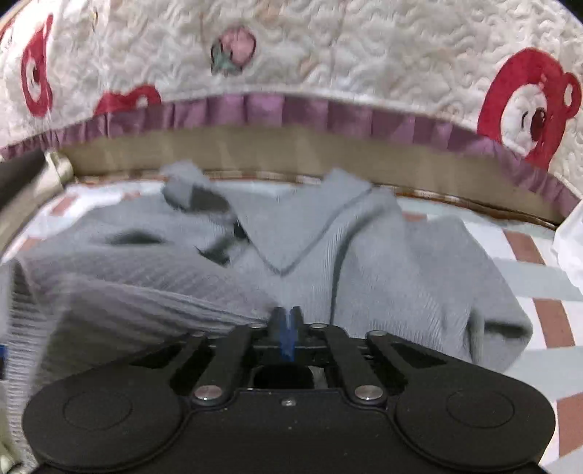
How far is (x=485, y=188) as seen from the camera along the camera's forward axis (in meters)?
0.323

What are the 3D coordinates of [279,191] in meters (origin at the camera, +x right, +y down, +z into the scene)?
(-0.013, -0.083, 0.371)

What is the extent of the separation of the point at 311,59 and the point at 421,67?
0.441ft

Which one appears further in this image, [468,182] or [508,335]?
[468,182]

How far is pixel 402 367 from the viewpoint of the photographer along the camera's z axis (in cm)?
6.4

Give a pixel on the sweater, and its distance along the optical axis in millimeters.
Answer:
(383,256), 199 millimeters

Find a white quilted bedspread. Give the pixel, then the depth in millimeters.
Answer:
(364, 55), 249 millimeters

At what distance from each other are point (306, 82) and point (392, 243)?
228 mm

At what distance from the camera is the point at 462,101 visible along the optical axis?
25.1 cm

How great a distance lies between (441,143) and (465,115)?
5.4cm

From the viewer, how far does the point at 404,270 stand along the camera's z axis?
0.604 ft

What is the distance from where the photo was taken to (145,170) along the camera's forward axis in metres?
0.442

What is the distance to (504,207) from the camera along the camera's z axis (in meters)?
0.332

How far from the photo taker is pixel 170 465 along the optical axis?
33 millimetres

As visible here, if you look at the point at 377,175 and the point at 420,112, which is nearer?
the point at 420,112

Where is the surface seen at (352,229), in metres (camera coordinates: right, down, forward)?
(0.054, -0.019, 0.224)

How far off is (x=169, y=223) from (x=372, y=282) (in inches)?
8.49

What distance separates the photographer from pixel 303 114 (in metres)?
0.320

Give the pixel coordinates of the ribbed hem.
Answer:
(146,302)

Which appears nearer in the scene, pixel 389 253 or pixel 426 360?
pixel 426 360
